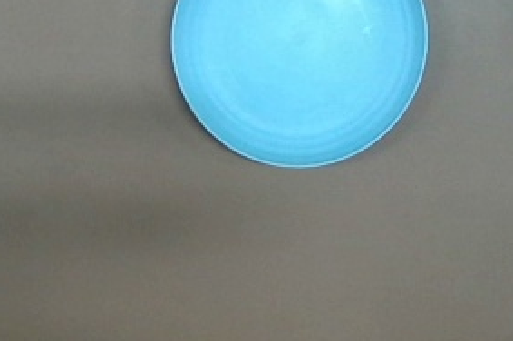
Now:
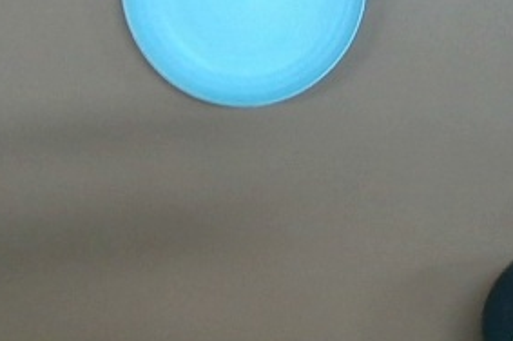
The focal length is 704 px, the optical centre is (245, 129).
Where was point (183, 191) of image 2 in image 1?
[214, 246]
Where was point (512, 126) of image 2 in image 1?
out of view
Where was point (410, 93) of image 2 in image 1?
[458, 166]
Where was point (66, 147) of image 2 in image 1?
[95, 191]
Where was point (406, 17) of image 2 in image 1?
[462, 88]
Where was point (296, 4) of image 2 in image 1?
[350, 66]
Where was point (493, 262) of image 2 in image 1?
out of view
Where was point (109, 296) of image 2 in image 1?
out of view
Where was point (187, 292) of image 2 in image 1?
out of view
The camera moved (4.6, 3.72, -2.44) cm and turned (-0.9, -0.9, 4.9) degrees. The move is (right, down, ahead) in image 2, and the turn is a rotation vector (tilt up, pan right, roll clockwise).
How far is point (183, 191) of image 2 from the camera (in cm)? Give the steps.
In image 1: (214, 246)
Lens distortion: small
Without the rotation = (214, 246) rotated by (0.9, 0.9, -4.9) degrees = (235, 236)
Shift in x = 235 - 183 = 52 px
Pixels from centre = 235 - 245 = -10 px
Depth = (focal length * move right - pixels from centre * move ahead) / shift = (704 * 4.6 - (-10) * (-2.44)) / 52 = (3238.4 - 24.4) / 52 = 3214 / 52 = 61.8 cm
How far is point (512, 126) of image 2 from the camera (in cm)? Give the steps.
In image 1: out of view, so can't triangulate
Depth ≈ 60.8 cm
